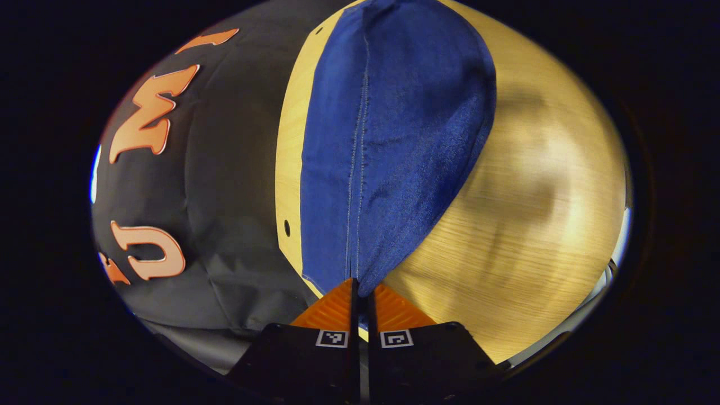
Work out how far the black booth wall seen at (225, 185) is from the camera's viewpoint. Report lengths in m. 0.522 m
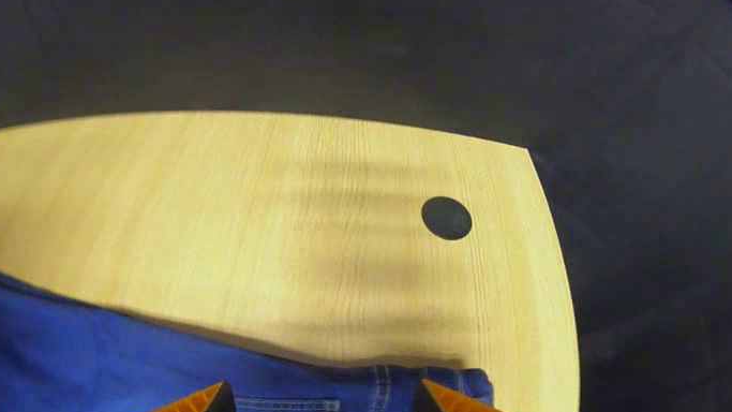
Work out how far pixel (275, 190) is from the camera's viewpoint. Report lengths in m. 0.331 m
